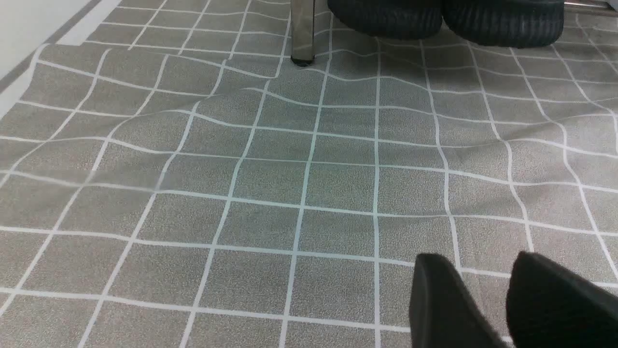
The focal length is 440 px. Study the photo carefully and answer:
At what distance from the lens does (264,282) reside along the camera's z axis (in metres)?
0.242

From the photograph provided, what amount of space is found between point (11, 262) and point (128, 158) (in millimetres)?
96

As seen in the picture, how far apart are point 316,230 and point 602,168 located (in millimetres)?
219

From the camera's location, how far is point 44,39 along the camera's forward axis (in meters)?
0.414

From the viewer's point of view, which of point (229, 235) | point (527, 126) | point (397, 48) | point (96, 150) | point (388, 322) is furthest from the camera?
point (397, 48)

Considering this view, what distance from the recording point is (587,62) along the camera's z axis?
16.85 inches

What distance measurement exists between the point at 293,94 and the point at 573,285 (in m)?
0.298

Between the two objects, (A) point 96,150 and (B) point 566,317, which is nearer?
(B) point 566,317

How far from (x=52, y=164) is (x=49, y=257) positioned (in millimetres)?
80

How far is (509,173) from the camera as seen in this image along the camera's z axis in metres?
0.311

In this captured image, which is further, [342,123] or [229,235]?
[342,123]

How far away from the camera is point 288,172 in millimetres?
302

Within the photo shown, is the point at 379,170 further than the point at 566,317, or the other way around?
the point at 379,170

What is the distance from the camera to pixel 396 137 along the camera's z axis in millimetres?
337

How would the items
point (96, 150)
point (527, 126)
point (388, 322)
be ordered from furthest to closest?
point (527, 126), point (96, 150), point (388, 322)

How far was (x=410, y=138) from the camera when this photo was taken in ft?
1.102

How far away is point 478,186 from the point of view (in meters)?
0.301

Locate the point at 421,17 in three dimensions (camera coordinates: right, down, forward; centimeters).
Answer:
(8.0, -11.7, 31.6)

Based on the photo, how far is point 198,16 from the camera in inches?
18.62

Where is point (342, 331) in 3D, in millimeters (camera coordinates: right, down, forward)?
(16, 78, 224)

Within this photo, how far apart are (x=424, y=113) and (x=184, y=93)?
0.201 meters

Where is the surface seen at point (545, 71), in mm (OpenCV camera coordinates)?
(221, -101, 412)

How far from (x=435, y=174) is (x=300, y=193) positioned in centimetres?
9.8
